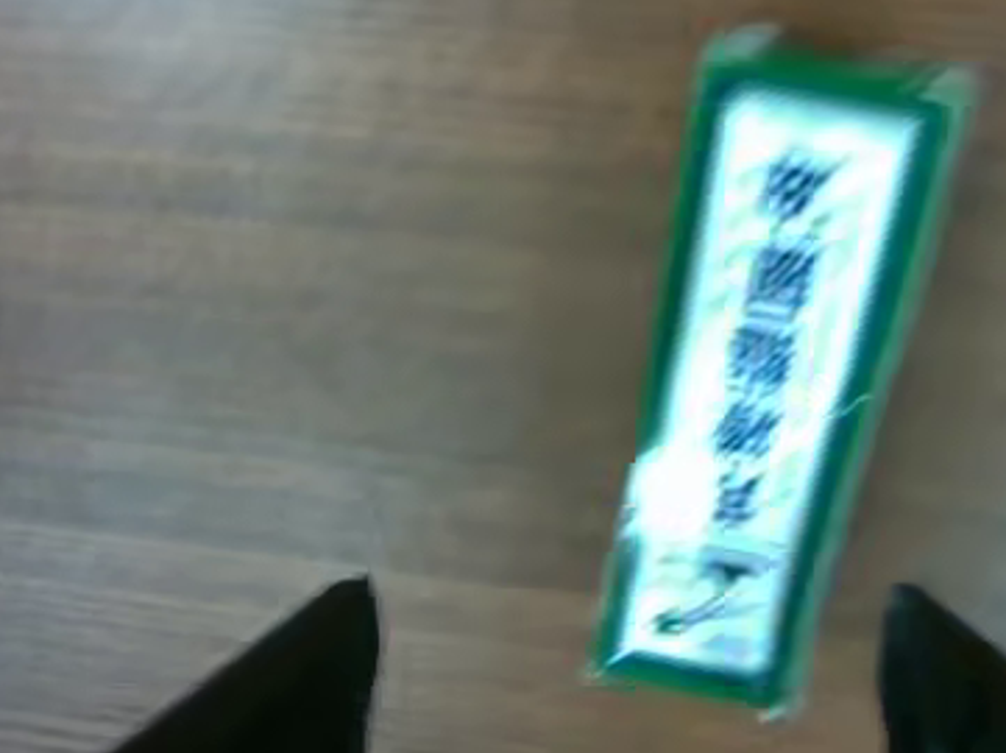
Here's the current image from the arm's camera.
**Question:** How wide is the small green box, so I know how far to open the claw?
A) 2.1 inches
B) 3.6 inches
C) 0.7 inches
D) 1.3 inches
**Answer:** D) 1.3 inches

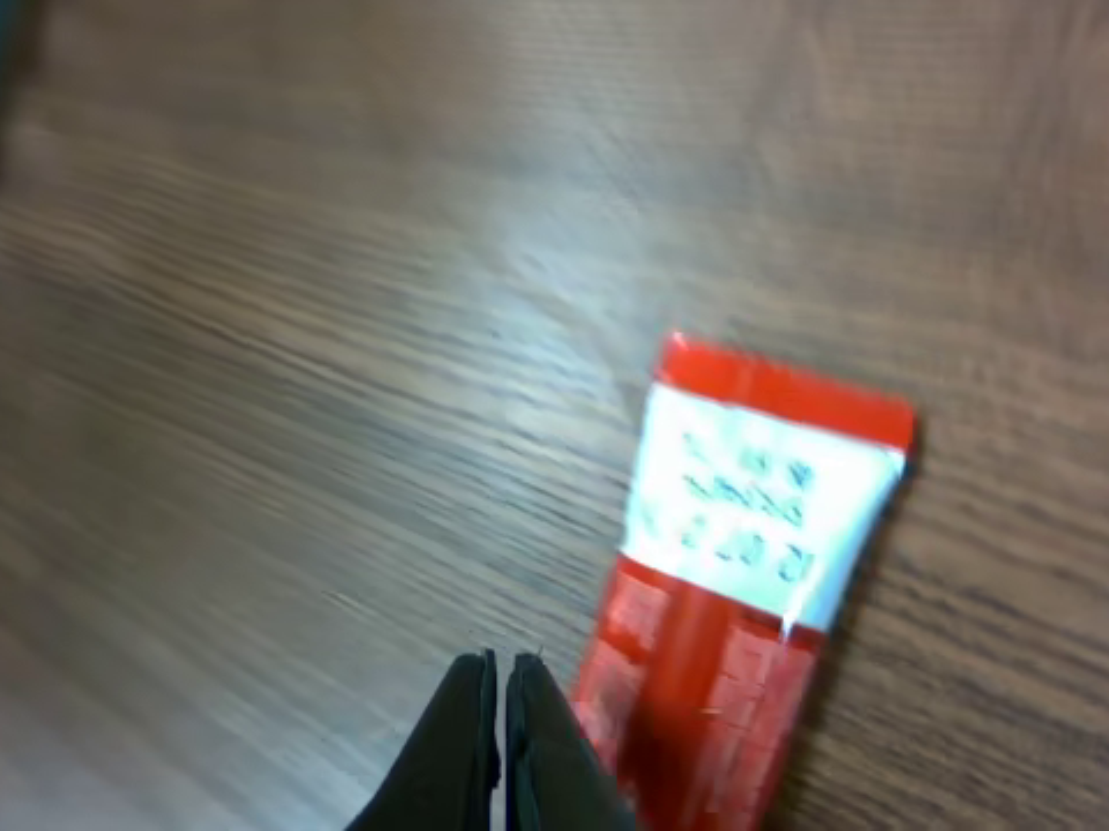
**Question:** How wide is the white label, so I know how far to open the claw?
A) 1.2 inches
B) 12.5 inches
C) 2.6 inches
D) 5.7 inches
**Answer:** A) 1.2 inches

